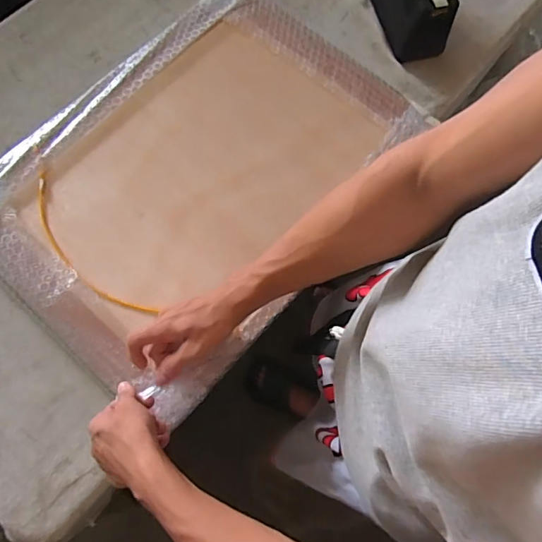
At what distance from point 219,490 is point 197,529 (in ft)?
2.78

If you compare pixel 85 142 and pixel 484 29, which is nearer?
pixel 85 142

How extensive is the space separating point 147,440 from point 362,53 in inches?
24.48

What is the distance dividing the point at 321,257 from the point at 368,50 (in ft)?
1.50

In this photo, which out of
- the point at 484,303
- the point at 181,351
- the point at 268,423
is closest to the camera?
the point at 484,303

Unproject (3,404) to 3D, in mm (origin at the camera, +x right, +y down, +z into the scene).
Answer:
(-313, 156, 509)

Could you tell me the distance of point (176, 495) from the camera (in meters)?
0.37

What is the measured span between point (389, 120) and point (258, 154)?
196mm

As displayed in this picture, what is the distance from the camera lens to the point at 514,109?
261 millimetres

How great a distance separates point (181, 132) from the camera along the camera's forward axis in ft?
2.00

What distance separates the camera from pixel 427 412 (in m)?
0.27

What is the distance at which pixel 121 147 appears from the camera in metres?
0.60

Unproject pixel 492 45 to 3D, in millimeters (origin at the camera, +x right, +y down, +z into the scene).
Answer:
(363, -370, 742)

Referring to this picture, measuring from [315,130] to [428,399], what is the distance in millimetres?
462

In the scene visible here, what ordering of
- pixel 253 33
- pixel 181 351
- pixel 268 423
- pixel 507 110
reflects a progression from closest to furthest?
pixel 507 110 → pixel 181 351 → pixel 253 33 → pixel 268 423

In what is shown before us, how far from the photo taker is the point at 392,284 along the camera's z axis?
17.12 inches

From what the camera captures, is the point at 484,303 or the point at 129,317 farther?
the point at 129,317

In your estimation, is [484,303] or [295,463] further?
[295,463]

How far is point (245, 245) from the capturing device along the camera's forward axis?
0.58m

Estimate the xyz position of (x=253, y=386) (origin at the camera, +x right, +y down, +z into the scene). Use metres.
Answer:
(-0.050, 0.311, 1.203)

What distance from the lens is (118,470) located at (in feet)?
1.29

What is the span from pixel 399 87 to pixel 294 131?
18.7 cm

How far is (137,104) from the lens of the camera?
0.62m
